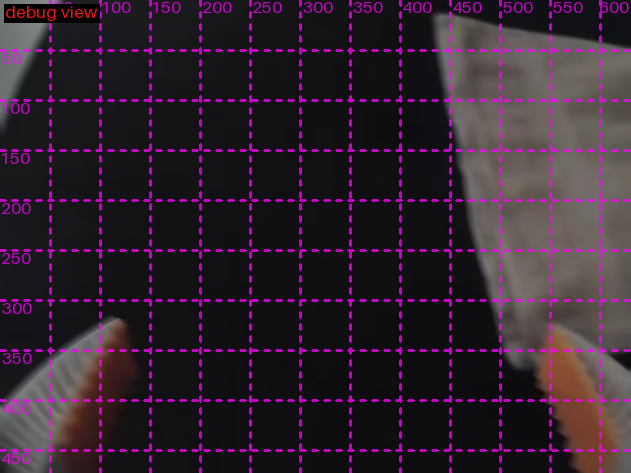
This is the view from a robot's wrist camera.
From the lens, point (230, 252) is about 11.1 inches away.
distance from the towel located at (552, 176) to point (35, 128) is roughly 14.1 inches
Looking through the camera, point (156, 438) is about 9.1 inches away.
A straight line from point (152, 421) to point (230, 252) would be 3.9 inches long.
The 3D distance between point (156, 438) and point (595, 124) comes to 13.7 inches.
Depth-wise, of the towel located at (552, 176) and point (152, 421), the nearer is point (152, 421).
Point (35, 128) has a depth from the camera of 12.9 inches.
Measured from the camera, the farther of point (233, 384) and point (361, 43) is point (361, 43).
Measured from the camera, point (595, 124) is 13.7 inches away.
